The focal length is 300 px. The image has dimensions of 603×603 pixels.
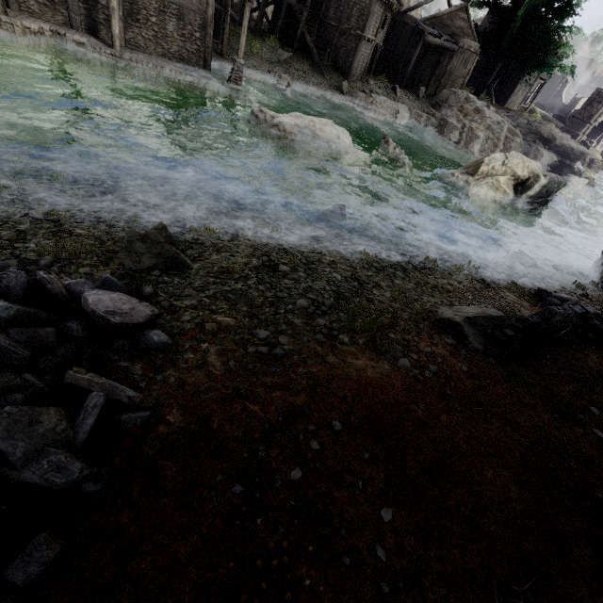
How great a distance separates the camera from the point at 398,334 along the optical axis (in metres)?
5.38

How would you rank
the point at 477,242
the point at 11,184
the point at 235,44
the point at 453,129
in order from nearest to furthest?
the point at 11,184 < the point at 477,242 < the point at 235,44 < the point at 453,129

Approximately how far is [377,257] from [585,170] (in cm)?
5383

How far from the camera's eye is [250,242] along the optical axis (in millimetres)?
7543

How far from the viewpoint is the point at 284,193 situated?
12.0m

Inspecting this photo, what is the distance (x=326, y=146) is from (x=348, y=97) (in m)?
16.4

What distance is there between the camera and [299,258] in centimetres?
733

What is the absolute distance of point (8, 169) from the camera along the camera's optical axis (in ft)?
26.0

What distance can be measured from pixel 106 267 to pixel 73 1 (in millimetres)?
20631

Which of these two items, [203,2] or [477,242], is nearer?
[477,242]

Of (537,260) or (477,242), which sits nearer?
(537,260)

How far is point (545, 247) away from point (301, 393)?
59.8 ft

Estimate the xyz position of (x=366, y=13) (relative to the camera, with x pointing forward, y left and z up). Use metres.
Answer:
(26.22, -5.69, 25.03)

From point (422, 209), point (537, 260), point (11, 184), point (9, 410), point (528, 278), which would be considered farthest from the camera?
point (422, 209)

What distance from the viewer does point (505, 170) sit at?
17.1 m

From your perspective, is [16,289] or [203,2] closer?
[16,289]

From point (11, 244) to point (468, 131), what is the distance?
38291 millimetres

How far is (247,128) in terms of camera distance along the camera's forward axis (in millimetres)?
17438

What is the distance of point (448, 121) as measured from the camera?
31.7m

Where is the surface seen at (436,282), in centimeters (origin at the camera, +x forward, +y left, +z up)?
(812, -364, 52)

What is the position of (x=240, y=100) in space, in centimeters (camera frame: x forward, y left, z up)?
(1959, 395, 1307)

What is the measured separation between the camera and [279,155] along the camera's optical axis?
14820 millimetres

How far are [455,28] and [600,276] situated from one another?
35.4m
